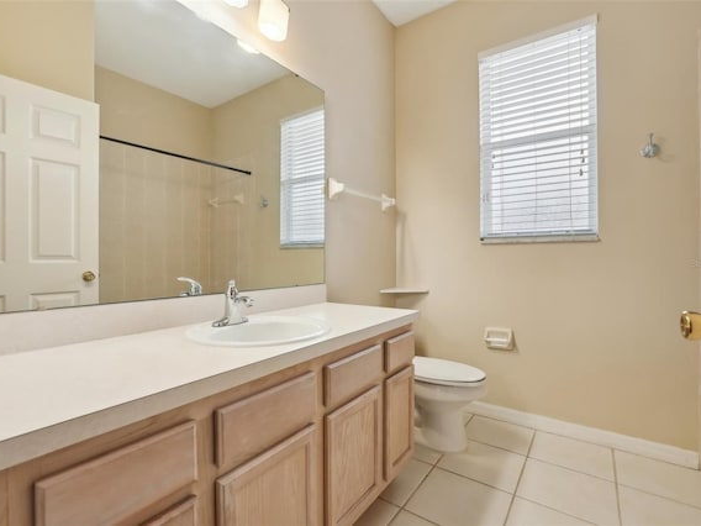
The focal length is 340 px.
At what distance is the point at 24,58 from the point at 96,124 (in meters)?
0.21

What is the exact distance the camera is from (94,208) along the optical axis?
3.33 feet

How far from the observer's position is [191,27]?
1.31 meters

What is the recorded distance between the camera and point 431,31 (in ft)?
8.06

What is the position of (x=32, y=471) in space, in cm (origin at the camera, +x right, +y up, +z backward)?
(-47, -31, -50)

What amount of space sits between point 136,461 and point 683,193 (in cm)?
243

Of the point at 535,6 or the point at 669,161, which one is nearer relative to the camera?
the point at 669,161

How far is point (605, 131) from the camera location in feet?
6.33

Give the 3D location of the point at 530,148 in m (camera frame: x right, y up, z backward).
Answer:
(1.09, 0.70, -2.14)

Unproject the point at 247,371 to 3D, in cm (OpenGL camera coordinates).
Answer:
(-24, -25, -79)

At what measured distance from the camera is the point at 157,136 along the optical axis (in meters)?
1.20

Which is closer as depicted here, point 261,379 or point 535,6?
point 261,379

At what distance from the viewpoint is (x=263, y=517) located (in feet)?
2.77

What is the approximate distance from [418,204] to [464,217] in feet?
1.16

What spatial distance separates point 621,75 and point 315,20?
1.67 metres

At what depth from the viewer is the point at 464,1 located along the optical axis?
2316 millimetres

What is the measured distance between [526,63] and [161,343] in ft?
8.14

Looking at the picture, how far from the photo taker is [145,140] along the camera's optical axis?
3.82ft

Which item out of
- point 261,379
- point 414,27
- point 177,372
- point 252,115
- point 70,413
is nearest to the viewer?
point 70,413

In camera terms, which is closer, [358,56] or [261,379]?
[261,379]

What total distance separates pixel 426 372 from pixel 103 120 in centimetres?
182

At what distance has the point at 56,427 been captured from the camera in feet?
1.63

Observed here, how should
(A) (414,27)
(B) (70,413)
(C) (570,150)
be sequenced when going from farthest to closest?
(A) (414,27) > (C) (570,150) > (B) (70,413)
